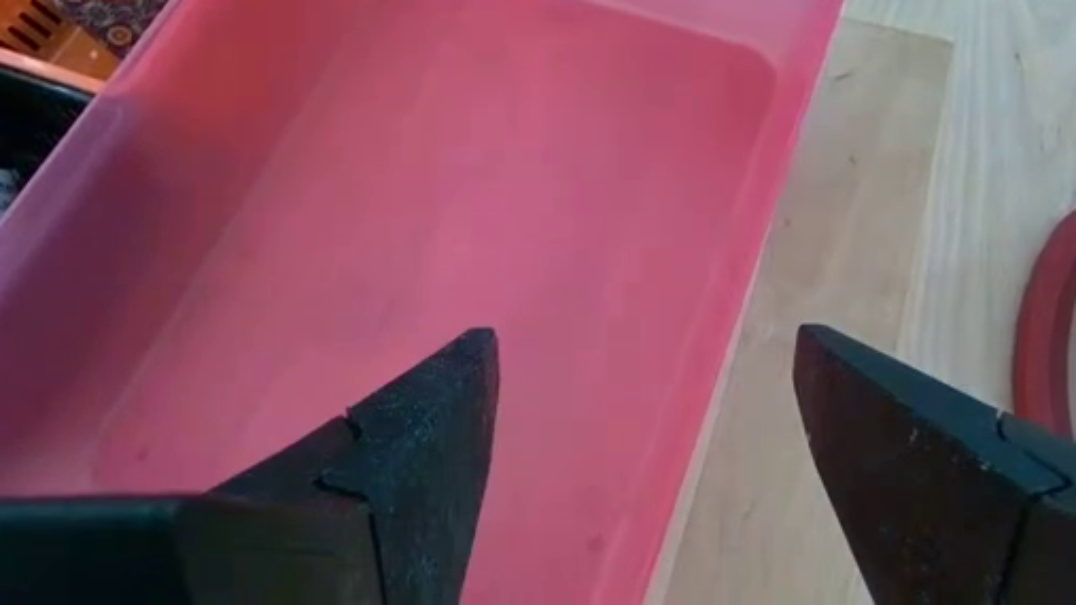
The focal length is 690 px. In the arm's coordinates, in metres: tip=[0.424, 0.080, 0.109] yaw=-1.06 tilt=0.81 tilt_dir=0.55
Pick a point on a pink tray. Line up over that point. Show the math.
Pink tray: pixel (438, 128)
Where the gripper would land: (627, 454)
Offset right in the picture ~ -0.067 m
Offset up in the picture ~ 0.117 m
Picture right, in the arm's axes = (cos(yaw), sin(yaw)) = (cos(-1.06), sin(-1.06)) = (0.489, -0.872)
Picture up, in the arm's axes = (-sin(yaw), cos(yaw)) = (0.872, 0.489)
Move = offset right * picture right + offset up * picture up = -0.067 * (0.489, -0.872) + 0.117 * (0.872, 0.489) = (0.069, 0.116) m
New position = tip + move = (0.424, 0.080) + (0.069, 0.116) = (0.493, 0.196) m
Length of the move = sqrt(0.069**2 + 0.116**2) = 0.135 m
Lined up before moving (within 0.02 m)? 0.135 >= 0.02, so no
